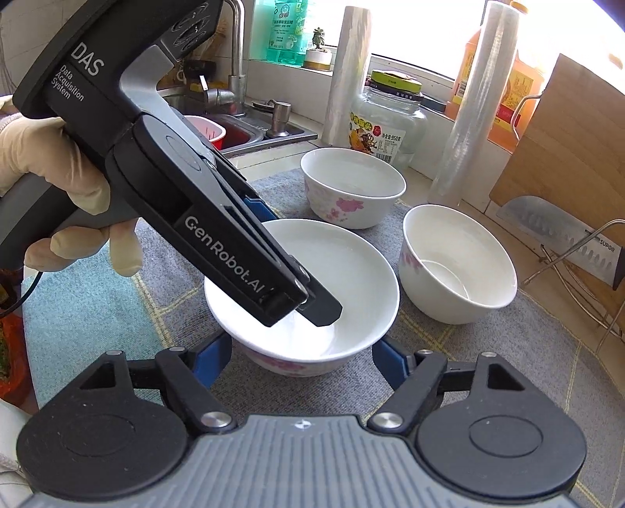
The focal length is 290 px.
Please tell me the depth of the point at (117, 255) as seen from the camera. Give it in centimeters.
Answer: 11.5
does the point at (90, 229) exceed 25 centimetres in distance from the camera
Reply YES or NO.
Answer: NO
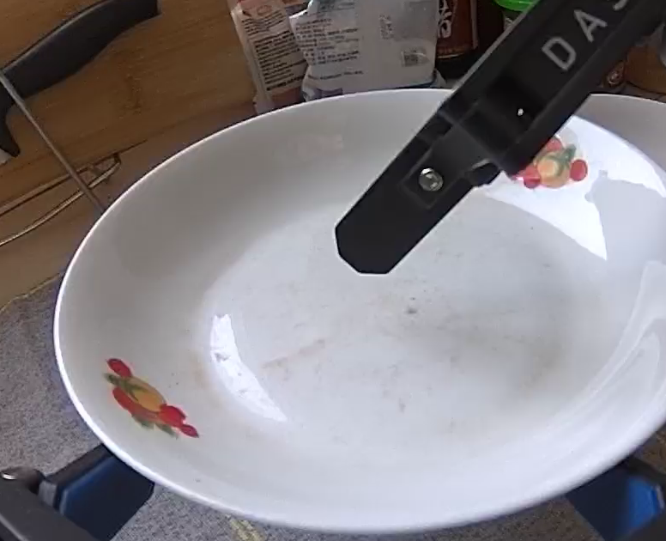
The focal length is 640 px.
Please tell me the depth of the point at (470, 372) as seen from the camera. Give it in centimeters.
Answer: 16.3
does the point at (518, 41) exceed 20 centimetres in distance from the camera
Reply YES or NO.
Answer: NO
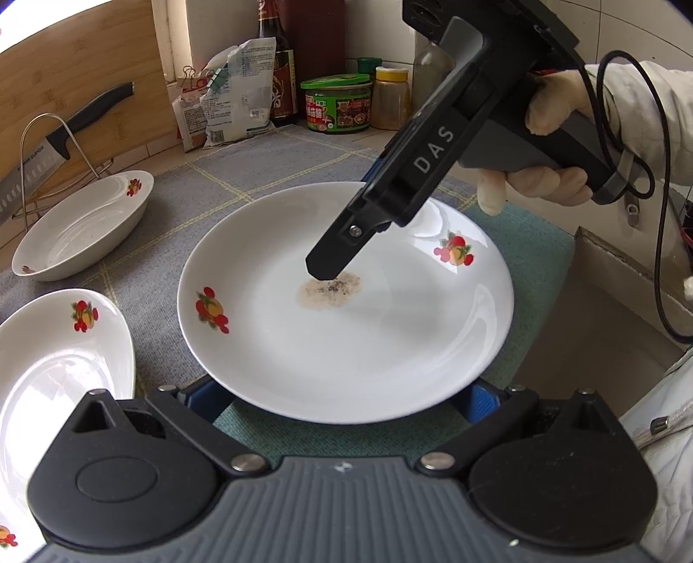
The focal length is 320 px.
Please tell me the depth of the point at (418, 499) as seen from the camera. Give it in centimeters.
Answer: 4.9
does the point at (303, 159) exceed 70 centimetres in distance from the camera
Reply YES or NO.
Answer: NO
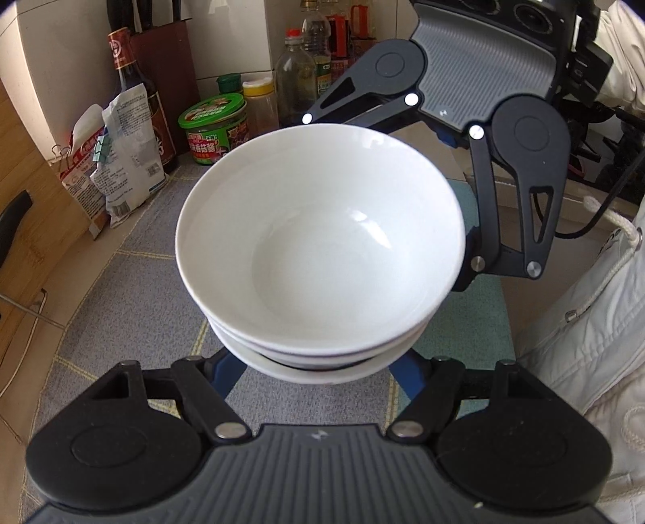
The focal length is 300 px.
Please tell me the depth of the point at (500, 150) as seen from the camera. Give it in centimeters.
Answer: 11.0
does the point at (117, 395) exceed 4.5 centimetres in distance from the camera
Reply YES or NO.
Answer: YES
